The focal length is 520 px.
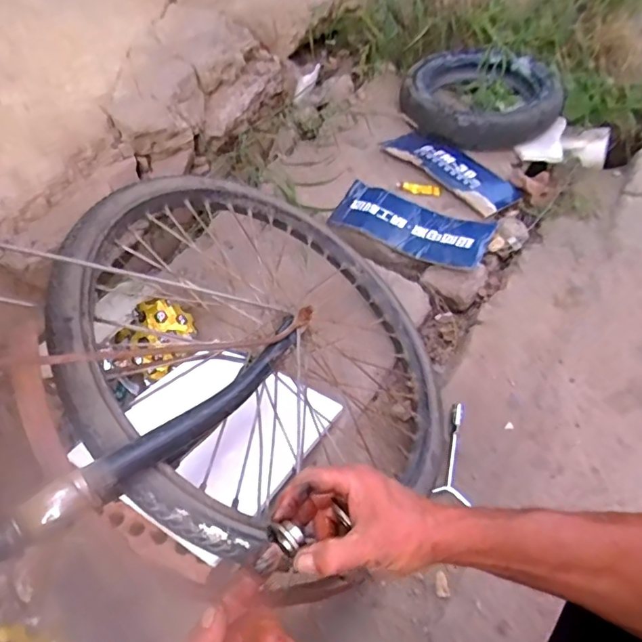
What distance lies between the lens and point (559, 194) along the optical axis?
110.6cm

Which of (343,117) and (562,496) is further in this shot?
(343,117)

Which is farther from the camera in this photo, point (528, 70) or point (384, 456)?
point (528, 70)

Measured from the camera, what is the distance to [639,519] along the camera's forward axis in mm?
382

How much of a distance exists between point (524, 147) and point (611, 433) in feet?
2.34

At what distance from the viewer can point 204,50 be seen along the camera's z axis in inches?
44.65

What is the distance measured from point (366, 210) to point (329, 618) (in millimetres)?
733

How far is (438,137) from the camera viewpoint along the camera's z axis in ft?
3.92

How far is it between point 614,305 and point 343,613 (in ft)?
2.31

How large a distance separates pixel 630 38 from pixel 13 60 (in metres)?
1.59

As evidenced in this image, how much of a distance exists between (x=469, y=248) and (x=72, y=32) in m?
0.99

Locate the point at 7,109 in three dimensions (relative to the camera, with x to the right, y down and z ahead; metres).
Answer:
(-0.623, -0.420, 1.027)

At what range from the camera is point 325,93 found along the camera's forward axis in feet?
4.47

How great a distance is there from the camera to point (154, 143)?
1.03m

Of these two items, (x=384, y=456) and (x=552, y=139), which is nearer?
(x=384, y=456)

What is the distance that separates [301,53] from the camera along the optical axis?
1.44m

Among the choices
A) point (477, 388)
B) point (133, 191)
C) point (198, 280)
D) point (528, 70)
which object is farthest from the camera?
point (528, 70)

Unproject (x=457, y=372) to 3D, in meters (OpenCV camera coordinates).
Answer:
(0.234, 0.088, 0.889)

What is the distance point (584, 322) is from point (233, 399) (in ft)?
2.22

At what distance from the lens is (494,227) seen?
1.01 m

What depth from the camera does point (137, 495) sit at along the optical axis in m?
0.48

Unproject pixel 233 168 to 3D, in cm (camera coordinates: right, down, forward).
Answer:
(-19.8, -34.5, 116.9)

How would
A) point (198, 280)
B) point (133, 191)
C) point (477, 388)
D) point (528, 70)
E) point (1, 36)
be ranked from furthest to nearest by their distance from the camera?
point (528, 70), point (1, 36), point (198, 280), point (477, 388), point (133, 191)
